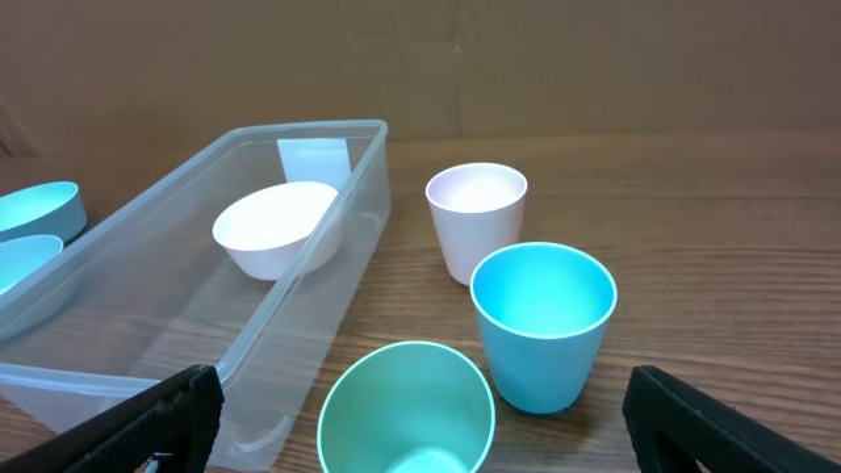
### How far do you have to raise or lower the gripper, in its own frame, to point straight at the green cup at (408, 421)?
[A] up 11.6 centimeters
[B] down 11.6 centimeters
[B]

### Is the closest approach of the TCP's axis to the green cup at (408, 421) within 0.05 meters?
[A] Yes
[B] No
[B]

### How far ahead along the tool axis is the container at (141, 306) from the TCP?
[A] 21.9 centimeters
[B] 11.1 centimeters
[A]

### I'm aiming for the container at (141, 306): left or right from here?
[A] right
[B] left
[B]

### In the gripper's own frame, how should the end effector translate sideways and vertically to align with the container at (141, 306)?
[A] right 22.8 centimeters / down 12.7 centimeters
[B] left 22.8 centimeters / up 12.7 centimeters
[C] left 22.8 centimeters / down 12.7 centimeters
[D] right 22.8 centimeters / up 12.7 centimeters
[C]

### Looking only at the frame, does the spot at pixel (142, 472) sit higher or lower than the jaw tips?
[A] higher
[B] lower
[B]

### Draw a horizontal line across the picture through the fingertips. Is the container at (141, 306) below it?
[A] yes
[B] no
[B]

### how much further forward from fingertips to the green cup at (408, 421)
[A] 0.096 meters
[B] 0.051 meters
[A]

